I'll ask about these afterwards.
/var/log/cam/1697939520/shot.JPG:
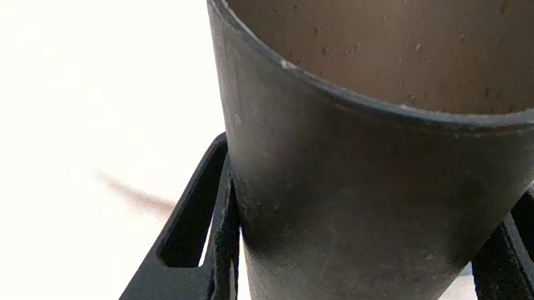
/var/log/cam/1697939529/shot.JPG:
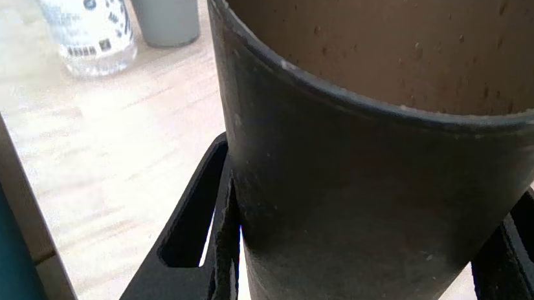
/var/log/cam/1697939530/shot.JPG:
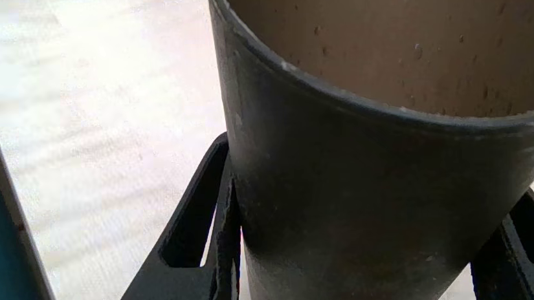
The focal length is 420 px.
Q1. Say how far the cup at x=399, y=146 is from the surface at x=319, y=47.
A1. The estimated distance from the surface at x=319, y=47 to the cup at x=399, y=146 is 7.5 centimetres.

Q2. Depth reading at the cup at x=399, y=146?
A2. The cup at x=399, y=146 is at a depth of 5.8 centimetres.

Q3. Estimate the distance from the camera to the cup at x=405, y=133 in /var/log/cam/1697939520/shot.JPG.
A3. The cup at x=405, y=133 in /var/log/cam/1697939520/shot.JPG lies at roughly 6.9 centimetres from the camera.

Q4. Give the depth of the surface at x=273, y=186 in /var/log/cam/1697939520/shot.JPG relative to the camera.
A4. Looking through the camera, the surface at x=273, y=186 in /var/log/cam/1697939520/shot.JPG is about 10.0 centimetres away.

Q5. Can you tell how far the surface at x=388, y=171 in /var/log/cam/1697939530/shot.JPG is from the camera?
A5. In camera coordinates, the surface at x=388, y=171 in /var/log/cam/1697939530/shot.JPG has a depth of 6.2 centimetres.

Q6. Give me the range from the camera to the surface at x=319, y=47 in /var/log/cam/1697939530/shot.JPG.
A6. The camera's distance to the surface at x=319, y=47 in /var/log/cam/1697939530/shot.JPG comes out to 12.6 centimetres.

